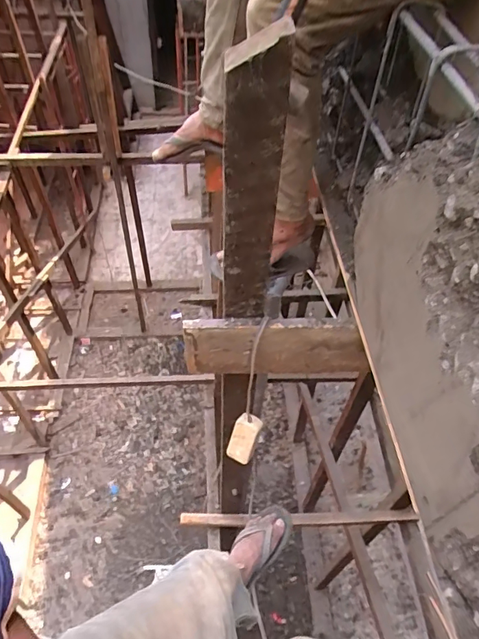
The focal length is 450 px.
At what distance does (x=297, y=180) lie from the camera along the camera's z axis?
35.53 inches

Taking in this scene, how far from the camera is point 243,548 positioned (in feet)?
3.359

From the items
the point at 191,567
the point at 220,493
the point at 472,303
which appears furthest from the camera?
the point at 220,493

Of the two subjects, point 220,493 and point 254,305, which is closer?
point 254,305

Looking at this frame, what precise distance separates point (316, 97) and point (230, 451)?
743 millimetres

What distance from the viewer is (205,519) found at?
161.9 cm

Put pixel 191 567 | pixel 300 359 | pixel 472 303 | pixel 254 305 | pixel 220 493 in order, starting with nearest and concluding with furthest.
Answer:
pixel 472 303
pixel 191 567
pixel 254 305
pixel 300 359
pixel 220 493

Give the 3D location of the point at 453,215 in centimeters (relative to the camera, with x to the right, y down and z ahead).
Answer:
(22.7, -11.0, 47.6)

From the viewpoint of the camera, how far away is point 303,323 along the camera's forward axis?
2.478ft

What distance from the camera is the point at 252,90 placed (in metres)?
0.461

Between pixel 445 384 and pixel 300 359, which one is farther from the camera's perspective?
pixel 300 359

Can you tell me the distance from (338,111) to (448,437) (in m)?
0.698

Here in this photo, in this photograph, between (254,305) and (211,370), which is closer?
(254,305)

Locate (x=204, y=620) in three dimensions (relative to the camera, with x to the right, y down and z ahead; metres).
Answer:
(-0.043, 0.369, 0.551)

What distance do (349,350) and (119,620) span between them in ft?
1.764

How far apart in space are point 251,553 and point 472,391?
748mm

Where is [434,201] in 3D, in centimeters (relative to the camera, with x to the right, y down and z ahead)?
(21.7, -13.1, 49.9)

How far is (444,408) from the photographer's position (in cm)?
50.1

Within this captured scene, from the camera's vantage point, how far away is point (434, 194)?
499 mm

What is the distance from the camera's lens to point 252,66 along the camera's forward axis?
17.66 inches

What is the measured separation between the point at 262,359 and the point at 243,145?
1.390 ft

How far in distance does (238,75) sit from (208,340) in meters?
0.435

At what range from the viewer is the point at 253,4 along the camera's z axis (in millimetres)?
672
